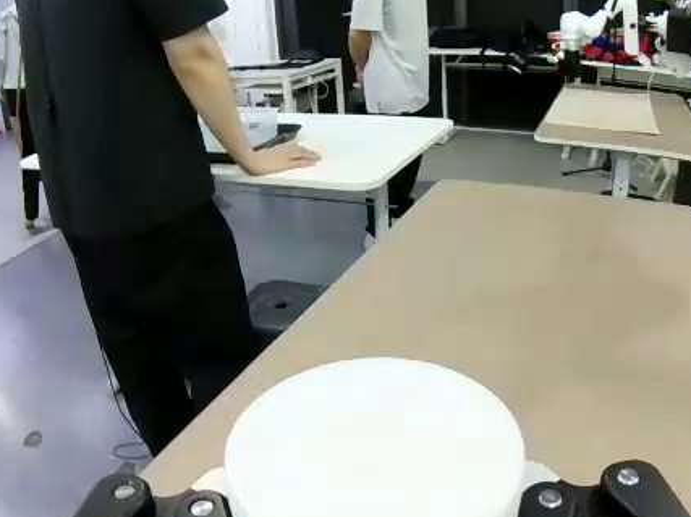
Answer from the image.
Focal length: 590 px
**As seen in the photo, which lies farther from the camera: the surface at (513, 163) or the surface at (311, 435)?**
The surface at (513, 163)

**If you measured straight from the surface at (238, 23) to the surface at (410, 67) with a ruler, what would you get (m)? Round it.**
3.89 m

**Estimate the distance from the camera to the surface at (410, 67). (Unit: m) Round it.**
2.42 m

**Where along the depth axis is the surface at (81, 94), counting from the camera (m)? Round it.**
0.96 m

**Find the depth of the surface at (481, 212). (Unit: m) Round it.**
0.93 m

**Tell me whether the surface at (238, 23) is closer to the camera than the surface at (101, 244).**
No

